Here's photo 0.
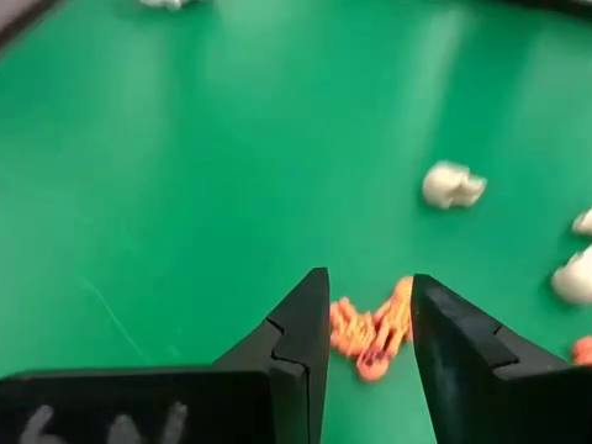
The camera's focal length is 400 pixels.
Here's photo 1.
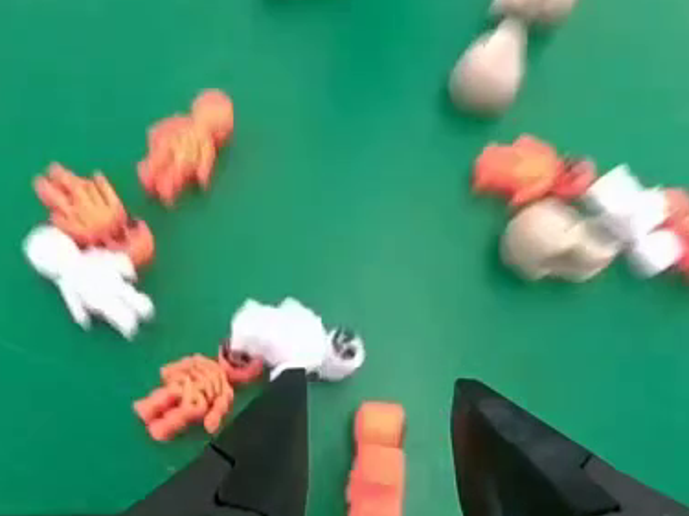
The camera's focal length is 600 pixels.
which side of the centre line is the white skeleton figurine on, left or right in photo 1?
Left
